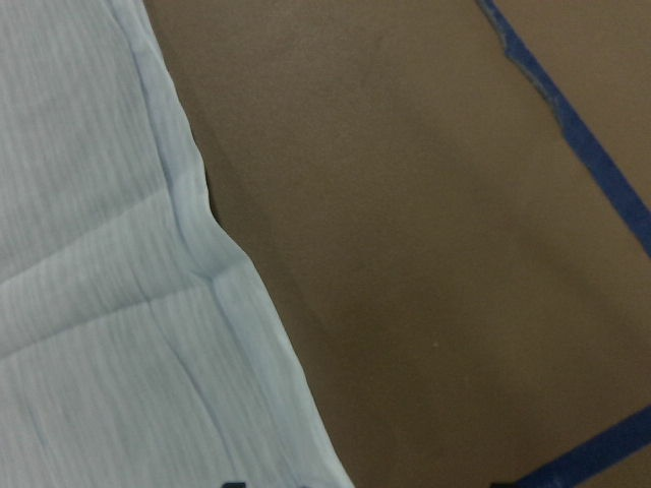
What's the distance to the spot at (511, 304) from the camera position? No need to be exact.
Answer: 17 centimetres
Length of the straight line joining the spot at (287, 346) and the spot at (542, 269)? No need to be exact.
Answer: 10 centimetres
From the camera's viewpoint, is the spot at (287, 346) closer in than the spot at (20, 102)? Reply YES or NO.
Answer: YES
